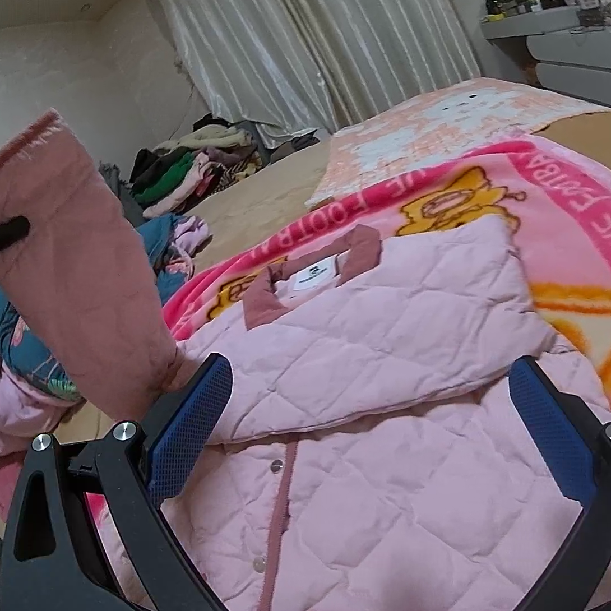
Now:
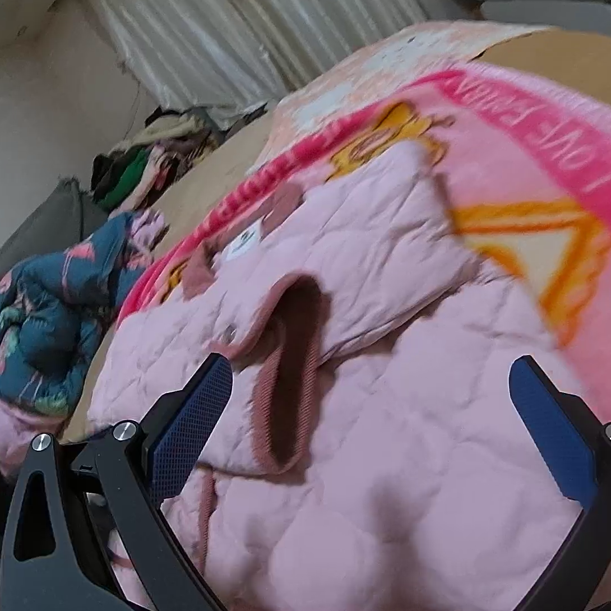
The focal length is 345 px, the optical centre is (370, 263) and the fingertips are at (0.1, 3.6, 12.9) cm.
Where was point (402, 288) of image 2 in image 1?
[497, 351]
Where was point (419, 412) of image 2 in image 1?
[505, 452]
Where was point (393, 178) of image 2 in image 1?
[487, 251]
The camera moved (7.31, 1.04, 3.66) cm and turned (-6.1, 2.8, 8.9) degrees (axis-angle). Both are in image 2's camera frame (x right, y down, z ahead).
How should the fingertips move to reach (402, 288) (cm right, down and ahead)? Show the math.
In image 1: (497, 351)
Lens distortion: too large to triangulate
Estimated depth ≈ 22.2 cm
Right of the camera = (x − centre x) × depth ÷ focal length = (402 − 370) × 22.2 ÷ 345 = 2.1 cm
Down from the camera = (y − centre y) × depth ÷ focal length = (288 − 263) × 22.2 ÷ 345 = 1.6 cm
Offset = (right, down, depth) − fingertips = (2.1, 1.6, 22.2) − (0.1, 3.6, 12.9) = (2.0, -2.0, 9.3) cm
Between the fingers? no
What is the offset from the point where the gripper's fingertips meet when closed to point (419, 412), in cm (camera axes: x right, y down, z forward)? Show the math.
In image 1: (505, 452)
Lens distortion: too large to triangulate
Estimated depth ≈ 17.7 cm
Right of the camera ≈ 2.7 cm
Down from the camera ≈ 8.3 cm
Offset = (right, down, depth) − fingertips = (2.7, 8.3, 17.7) − (0.1, 3.6, 12.9) = (2.6, 4.7, 4.8) cm
Between the fingers? no
